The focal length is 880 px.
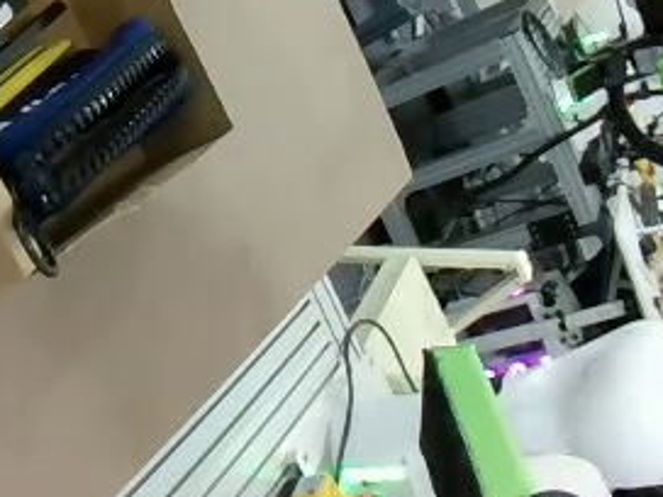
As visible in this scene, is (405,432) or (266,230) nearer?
(266,230)

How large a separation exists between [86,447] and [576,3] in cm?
227.9

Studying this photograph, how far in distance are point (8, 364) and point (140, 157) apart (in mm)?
189

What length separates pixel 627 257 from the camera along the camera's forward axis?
2.497 meters

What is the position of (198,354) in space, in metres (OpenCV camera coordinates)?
(-0.098, 0.081, 0.660)

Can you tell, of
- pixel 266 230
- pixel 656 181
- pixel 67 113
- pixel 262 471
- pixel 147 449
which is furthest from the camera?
pixel 656 181

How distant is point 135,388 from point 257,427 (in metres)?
0.340

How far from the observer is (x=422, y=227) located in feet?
9.347

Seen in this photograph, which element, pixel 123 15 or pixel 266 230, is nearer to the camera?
pixel 123 15

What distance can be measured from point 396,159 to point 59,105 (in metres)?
0.626

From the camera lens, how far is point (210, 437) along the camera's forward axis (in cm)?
85.5

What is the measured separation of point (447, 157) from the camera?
2.587m

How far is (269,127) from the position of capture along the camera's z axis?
0.827m

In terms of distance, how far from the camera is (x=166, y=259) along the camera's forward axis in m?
0.657

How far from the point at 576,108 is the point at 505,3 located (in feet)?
2.092

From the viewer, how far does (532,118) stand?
2441 millimetres

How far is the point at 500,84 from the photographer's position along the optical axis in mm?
2658

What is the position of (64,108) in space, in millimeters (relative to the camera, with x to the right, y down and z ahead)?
(-145, -76, 464)

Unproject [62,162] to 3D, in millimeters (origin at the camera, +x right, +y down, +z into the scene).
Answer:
(-144, -45, 459)

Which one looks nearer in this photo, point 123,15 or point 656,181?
point 123,15

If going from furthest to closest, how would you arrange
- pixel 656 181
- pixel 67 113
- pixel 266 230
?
pixel 656 181 > pixel 266 230 > pixel 67 113

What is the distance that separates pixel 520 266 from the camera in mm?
1495

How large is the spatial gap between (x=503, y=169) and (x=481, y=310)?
44.81 inches
